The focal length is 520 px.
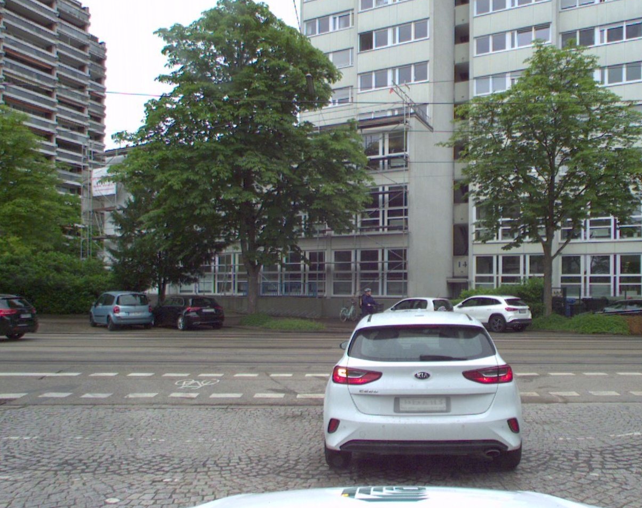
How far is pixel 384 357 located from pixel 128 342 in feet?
45.8

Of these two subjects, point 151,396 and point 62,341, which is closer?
point 151,396

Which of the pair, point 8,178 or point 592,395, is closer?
point 592,395

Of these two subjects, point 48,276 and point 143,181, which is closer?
point 143,181

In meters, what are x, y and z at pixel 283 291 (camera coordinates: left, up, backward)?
(2.26, -2.46, -34.33)

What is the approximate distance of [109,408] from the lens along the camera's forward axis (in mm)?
7928

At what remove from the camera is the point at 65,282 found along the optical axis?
29.1 metres

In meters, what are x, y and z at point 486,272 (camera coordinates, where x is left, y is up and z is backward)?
(-12.50, -1.34, -37.42)

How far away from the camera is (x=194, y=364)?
11611mm

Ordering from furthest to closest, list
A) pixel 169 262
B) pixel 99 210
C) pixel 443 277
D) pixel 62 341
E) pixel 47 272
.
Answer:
pixel 99 210, pixel 443 277, pixel 47 272, pixel 169 262, pixel 62 341

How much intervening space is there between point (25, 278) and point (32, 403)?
77.0 feet

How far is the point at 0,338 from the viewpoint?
16536mm

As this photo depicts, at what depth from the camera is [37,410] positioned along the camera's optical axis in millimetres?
7852

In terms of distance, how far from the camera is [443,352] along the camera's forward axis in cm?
425

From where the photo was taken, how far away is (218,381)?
981cm

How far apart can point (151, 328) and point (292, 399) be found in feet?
52.8

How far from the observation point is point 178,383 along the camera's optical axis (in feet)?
31.6

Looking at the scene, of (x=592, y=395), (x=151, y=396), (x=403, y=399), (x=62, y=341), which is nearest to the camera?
(x=403, y=399)

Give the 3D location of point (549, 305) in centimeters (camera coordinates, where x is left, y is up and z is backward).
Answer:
(-1059, -232, -2267)

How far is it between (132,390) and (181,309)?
12636mm

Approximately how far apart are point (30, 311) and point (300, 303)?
1662 centimetres

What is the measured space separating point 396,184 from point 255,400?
23968 millimetres

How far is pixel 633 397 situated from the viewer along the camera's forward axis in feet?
25.7
